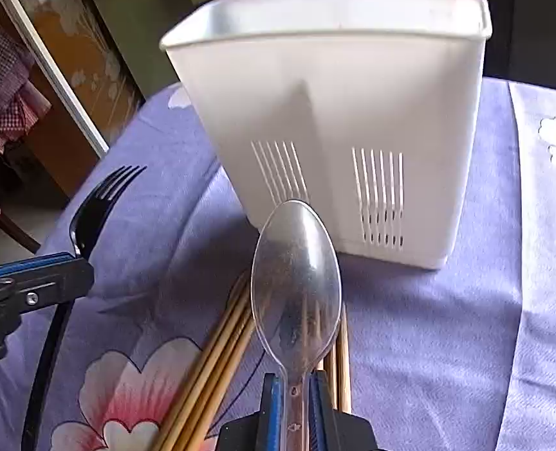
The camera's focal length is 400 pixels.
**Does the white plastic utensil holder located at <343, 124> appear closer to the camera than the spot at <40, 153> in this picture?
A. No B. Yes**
B.

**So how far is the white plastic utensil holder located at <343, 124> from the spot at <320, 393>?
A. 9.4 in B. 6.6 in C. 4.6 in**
C.

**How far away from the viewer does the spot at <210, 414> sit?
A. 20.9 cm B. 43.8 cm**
A.

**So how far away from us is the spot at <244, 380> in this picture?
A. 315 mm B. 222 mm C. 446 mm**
B.

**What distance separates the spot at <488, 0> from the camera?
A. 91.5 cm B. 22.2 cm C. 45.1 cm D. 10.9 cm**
A.

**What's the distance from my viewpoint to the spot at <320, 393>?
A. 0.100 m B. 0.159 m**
A.

